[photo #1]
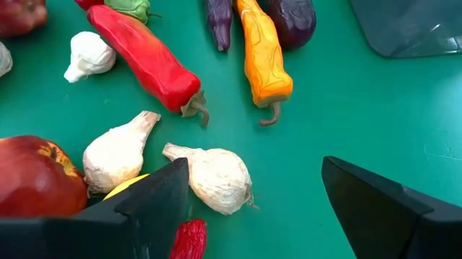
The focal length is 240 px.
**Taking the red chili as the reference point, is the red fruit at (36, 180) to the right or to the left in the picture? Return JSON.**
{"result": "left"}

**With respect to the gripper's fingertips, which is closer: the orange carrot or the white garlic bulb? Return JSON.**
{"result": "white garlic bulb"}

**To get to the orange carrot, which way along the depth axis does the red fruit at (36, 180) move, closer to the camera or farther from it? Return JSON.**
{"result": "farther"}

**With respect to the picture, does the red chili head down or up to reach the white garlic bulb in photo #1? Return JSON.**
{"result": "down"}

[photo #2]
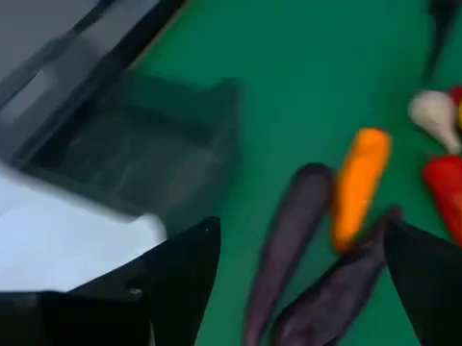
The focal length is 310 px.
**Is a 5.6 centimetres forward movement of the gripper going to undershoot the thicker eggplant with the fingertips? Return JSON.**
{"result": true}

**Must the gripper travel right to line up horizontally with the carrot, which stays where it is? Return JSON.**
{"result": true}

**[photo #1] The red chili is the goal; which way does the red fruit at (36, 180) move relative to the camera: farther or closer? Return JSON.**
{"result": "farther"}

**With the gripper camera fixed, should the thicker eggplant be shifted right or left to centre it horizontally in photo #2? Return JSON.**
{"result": "left"}

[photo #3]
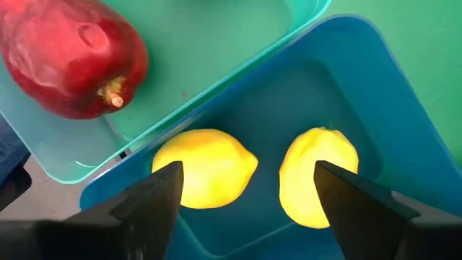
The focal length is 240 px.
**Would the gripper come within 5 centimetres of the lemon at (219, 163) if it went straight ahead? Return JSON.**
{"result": true}

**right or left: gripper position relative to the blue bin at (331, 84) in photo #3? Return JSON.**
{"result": "left"}

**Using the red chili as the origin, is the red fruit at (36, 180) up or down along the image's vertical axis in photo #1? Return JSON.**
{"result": "down"}

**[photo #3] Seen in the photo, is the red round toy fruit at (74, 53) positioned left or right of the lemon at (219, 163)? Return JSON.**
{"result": "left"}

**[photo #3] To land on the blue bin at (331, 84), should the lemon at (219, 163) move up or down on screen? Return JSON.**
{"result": "up"}

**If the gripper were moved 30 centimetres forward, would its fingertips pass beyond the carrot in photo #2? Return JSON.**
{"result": true}

